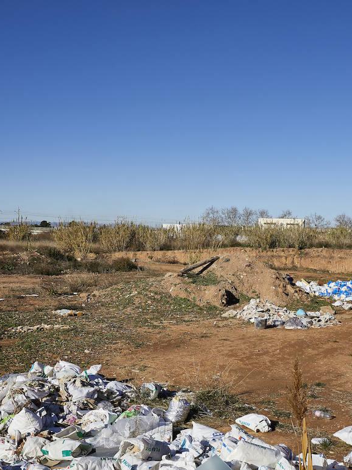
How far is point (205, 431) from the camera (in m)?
4.527
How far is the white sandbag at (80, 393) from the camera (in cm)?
550.4
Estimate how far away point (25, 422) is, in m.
4.516
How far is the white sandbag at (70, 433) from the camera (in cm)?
433.2
